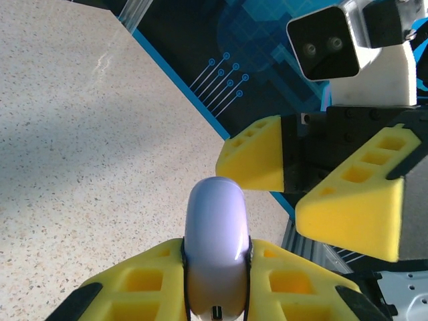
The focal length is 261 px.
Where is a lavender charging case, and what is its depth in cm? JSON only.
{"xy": [216, 241], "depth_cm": 7.2}
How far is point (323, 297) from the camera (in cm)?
6.1
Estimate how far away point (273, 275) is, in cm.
6.9
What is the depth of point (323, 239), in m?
0.105
